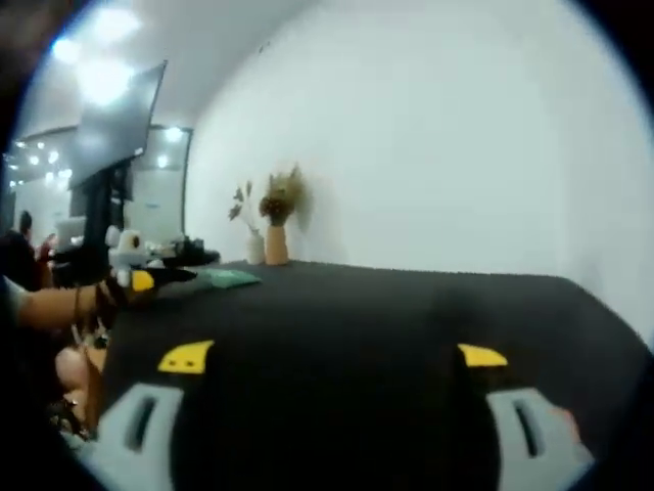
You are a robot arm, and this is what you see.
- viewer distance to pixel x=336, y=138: 72 cm.
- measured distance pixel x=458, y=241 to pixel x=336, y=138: 55 cm.
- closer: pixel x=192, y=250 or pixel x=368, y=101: Pixel x=368, y=101.
